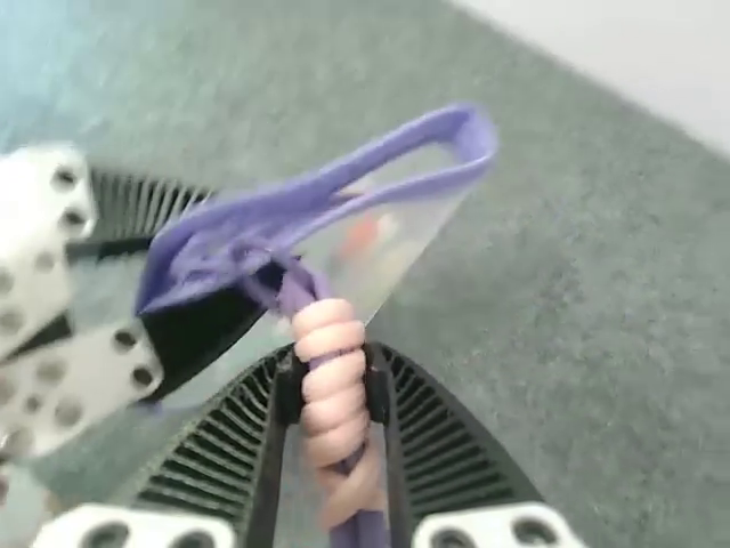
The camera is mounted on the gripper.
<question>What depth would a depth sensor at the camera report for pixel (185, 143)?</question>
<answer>Close to 0.402 m.</answer>
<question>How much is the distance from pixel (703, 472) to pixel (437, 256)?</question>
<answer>It comes to 0.227 m.</answer>
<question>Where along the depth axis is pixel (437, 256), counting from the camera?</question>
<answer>About 0.384 m from the camera.</answer>
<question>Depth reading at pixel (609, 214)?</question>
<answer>The camera is 0.410 m from pixel (609, 214).</answer>
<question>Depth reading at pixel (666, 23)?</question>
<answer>Close to 0.395 m.</answer>
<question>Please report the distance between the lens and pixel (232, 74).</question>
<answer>It's about 0.431 m away.</answer>
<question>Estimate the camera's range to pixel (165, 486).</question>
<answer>Pixel (165, 486) sits about 0.081 m away.</answer>
